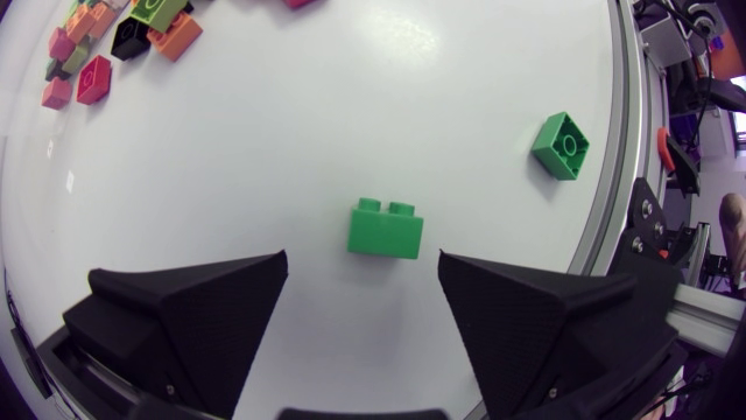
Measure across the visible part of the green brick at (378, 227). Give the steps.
Real size ≈ 3.1 cm
Edge pixels: (350, 224), (420, 233)
Size in pixels = √((420 - 350)² + (233 - 224)²) = 71 px
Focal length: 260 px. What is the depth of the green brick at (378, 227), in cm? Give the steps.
Distance = focal length · real size / size in pixels = 260 · 3.1 / 71 = 11.4 cm
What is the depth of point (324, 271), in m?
0.143
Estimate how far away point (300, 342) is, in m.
0.143
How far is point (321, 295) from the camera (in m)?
0.143
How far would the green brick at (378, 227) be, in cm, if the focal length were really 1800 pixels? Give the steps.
Distance = focal length · real size / size in pixels = 1800 · 3.1 / 71 = 78.6 cm
